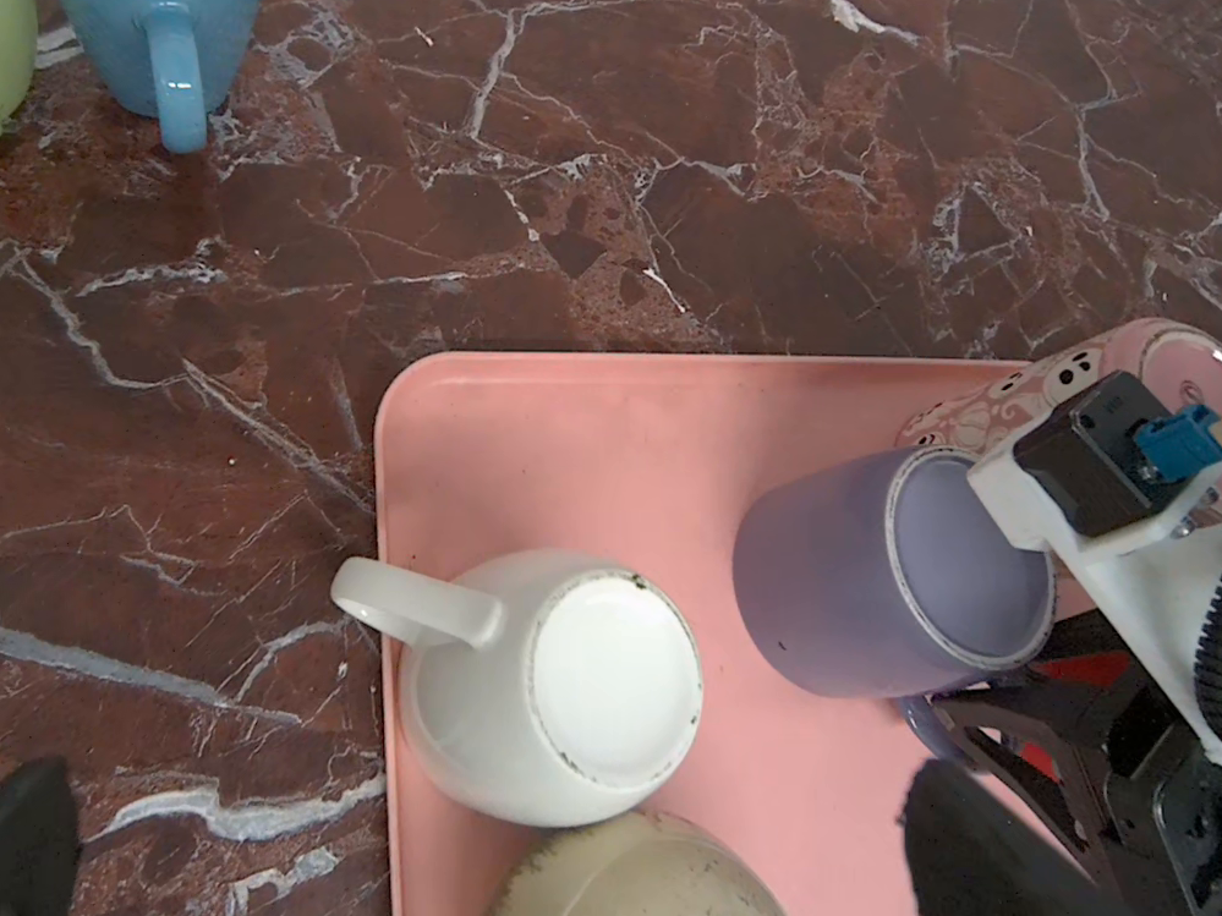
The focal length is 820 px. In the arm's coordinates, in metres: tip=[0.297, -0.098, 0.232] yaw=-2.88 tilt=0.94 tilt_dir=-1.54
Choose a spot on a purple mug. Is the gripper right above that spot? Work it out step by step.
Purple mug: pixel (817, 591)
Spot straight below the gripper: (314, 768)
Gap right in the picture ≈ 0.178 m
Gap up in the picture ≈ 0.057 m
Picture right, in the arm's axes = (cos(yaw), sin(yaw)) = (cos(-2.88), sin(-2.88)) = (-0.966, -0.259)
Picture up, in the arm's axes = (-sin(yaw), cos(yaw)) = (0.259, -0.966)
Move = gap right · picture right + gap up · picture up = 0.178 · (-0.966, -0.259) + 0.057 · (0.259, -0.966) = (-0.157, -0.101) m
Goal = tip + move = (0.297, -0.098) + (-0.157, -0.101) = (0.140, -0.199) m
Length of the move = √((-0.157)² + (-0.101)²) = 0.187 m
Lined up (within 0.02 m)? 0.187 ≥ 0.02, so no
